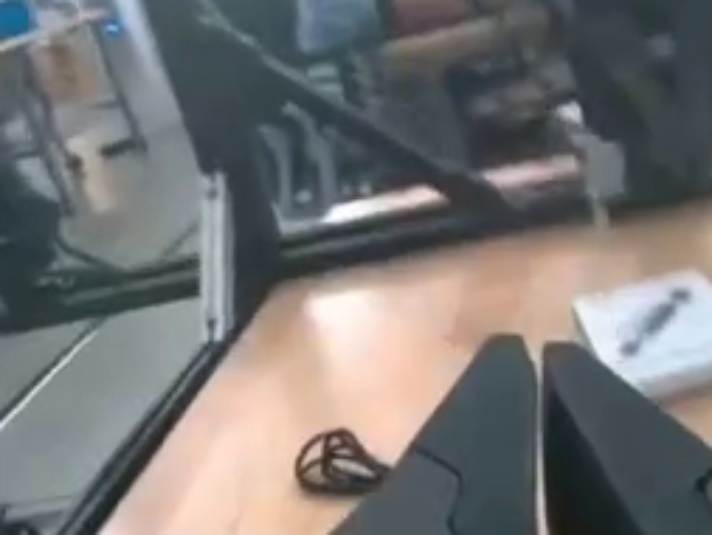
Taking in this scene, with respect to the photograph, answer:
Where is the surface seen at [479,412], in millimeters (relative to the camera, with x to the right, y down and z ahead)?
(11, 13, 81)

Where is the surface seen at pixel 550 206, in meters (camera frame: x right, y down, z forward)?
(0.163, -0.051, 0.751)

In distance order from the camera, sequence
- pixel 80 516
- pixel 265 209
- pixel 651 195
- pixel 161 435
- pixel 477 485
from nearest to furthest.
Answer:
1. pixel 477 485
2. pixel 80 516
3. pixel 161 435
4. pixel 651 195
5. pixel 265 209

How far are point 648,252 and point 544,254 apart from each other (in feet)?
0.29

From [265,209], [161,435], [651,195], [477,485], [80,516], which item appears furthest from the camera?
[265,209]

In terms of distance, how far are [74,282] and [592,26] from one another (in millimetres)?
652

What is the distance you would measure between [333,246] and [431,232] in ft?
0.30

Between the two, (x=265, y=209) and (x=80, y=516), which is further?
(x=265, y=209)

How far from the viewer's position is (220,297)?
29.96 inches

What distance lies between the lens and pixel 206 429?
61.2 cm

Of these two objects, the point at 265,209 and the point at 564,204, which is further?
the point at 265,209

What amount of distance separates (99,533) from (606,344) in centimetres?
30.3

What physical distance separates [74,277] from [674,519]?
878 millimetres

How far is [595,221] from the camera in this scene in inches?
29.01

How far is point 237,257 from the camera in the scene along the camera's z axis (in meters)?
0.82

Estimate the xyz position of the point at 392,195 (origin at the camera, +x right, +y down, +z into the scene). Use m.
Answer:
(0.040, -0.074, 0.935)

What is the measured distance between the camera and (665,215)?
706 millimetres

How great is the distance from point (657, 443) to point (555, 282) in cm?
59.0

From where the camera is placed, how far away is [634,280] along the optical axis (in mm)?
619

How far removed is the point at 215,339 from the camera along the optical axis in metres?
0.74

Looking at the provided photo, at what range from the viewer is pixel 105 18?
3.92 metres

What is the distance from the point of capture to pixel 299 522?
0.48 m
